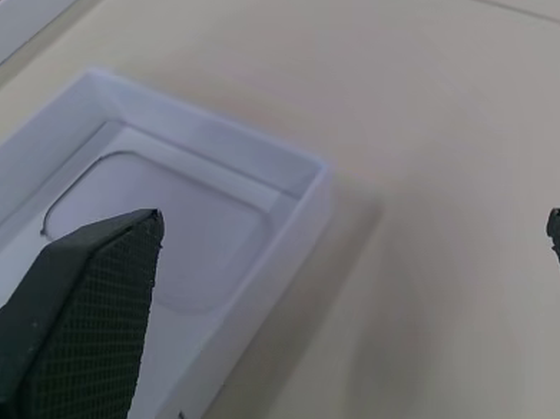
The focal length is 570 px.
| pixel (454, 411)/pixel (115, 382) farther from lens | pixel (454, 411) |
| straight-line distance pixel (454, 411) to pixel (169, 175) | 0.120 meters |
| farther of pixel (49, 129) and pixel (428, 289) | pixel (49, 129) |
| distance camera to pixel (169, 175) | 0.201 meters |
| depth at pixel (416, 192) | 0.181 meters |
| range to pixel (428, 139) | 0.192 meters |
